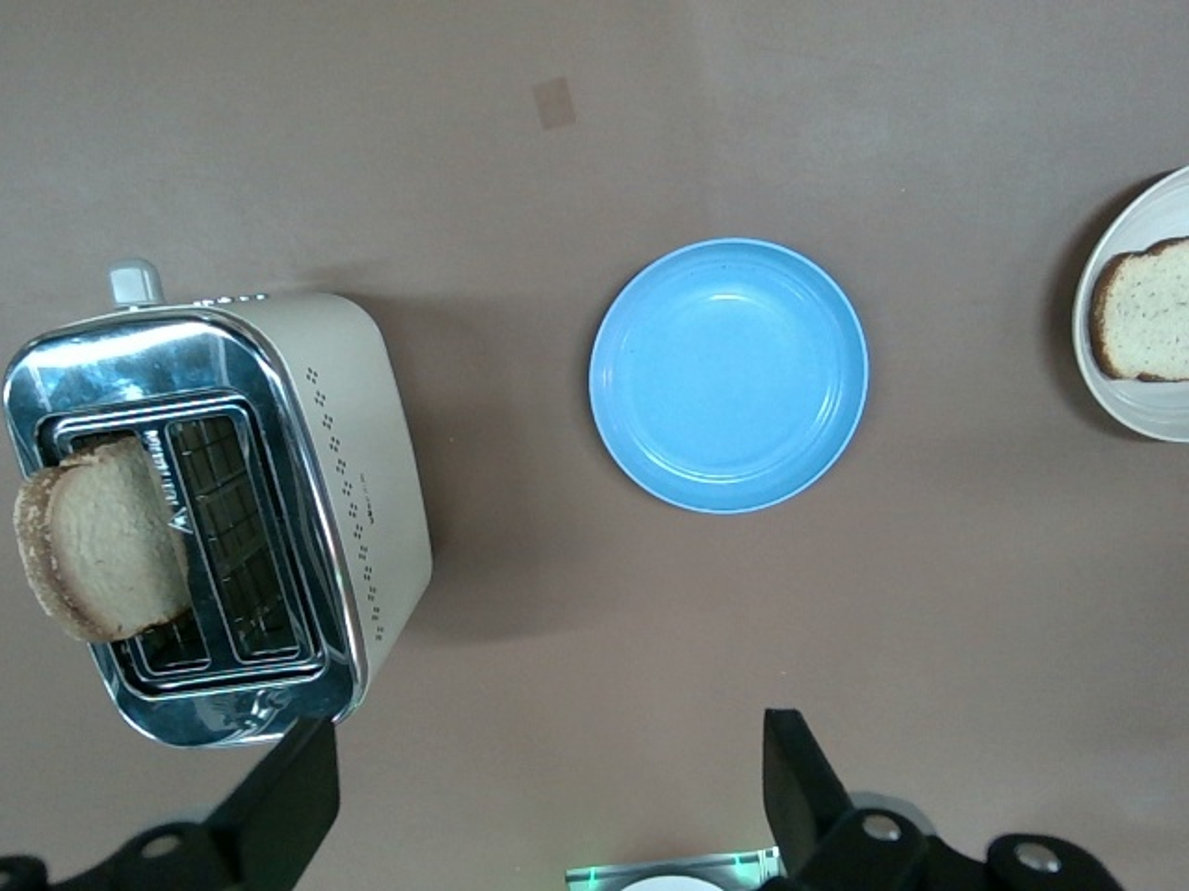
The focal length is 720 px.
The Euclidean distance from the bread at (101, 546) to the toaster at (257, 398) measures 0.11m.
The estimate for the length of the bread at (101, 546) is 0.10m.
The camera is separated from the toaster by 0.36m.
